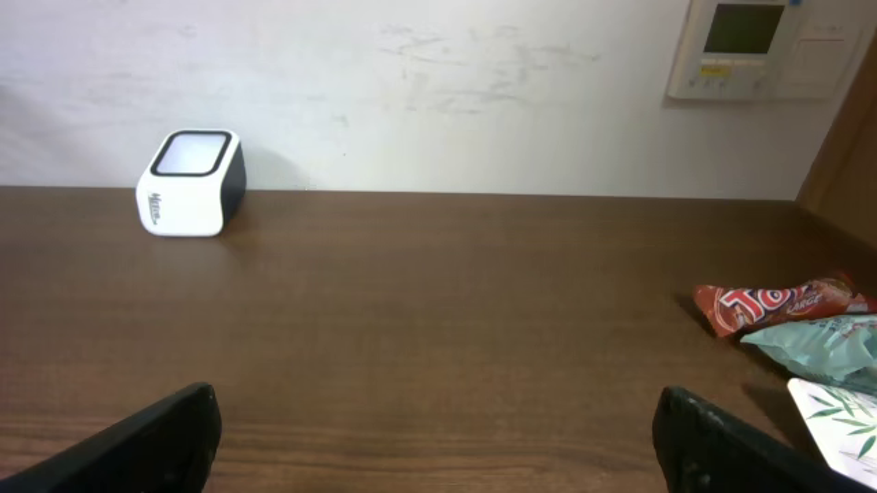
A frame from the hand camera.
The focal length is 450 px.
TCP to the red snack packet seen at (737, 308) along tool axis: 24.3cm
TCP to the green packet seen at (824, 348) along tool axis: 17.2cm
L/R of the green packet seen at (824, 348) w.r.t. gripper: right
TCP lateral offset to the red snack packet seen at (737, 308): right 25.2cm
